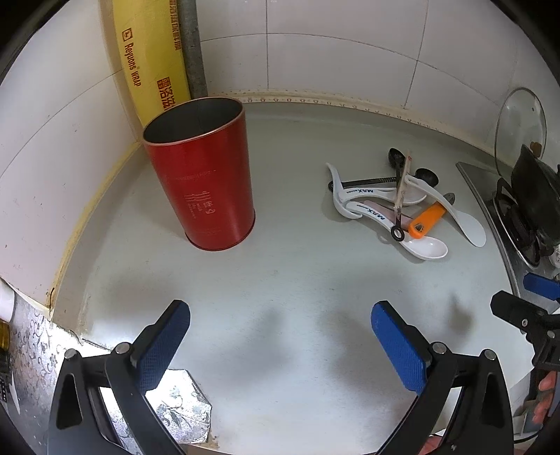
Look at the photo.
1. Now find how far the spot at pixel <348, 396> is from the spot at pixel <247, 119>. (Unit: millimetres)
493 mm
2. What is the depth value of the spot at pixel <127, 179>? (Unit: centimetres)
27.9 cm
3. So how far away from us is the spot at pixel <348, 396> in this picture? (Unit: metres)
0.155 m
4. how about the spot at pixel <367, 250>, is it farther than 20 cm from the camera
yes
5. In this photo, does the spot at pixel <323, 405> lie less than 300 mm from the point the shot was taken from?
yes
